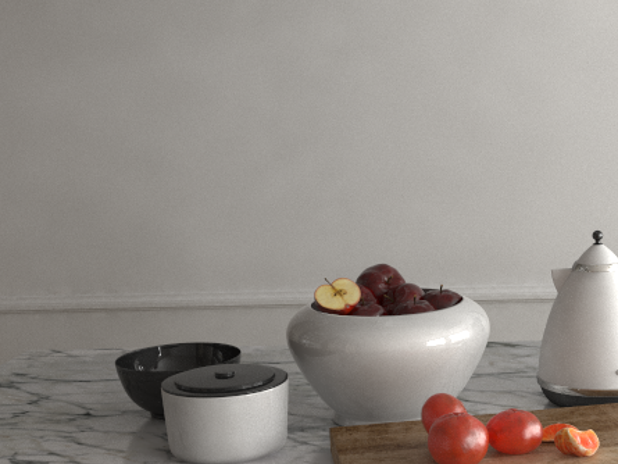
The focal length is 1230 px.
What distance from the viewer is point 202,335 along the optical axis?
10.9 feet

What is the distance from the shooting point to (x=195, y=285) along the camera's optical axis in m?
3.31

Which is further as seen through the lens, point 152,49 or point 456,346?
point 152,49

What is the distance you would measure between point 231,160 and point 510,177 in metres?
0.73

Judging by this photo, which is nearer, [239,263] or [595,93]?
[595,93]

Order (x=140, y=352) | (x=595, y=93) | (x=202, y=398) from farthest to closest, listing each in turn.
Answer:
(x=595, y=93)
(x=140, y=352)
(x=202, y=398)

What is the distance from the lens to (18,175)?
3.37 m

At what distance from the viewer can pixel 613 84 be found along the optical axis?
9.95 feet

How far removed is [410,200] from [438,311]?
1.61 metres

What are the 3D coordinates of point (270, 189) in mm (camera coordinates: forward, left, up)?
(3241, 100, 112)

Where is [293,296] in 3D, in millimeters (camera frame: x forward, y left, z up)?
(3259, 38, -169)

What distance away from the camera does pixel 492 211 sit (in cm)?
314

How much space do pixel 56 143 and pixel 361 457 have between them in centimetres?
212

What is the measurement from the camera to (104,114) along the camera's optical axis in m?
3.30

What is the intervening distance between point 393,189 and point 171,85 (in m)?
0.64

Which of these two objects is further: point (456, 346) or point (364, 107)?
point (364, 107)

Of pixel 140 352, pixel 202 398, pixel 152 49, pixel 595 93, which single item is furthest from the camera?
pixel 152 49

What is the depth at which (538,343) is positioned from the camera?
2.05 metres

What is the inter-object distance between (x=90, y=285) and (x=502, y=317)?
1103mm

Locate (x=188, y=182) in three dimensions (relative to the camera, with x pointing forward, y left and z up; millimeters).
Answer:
(3281, 316, 131)

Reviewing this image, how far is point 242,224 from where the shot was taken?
327 cm

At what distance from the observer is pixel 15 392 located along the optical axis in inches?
76.4

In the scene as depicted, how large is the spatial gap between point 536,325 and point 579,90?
613mm
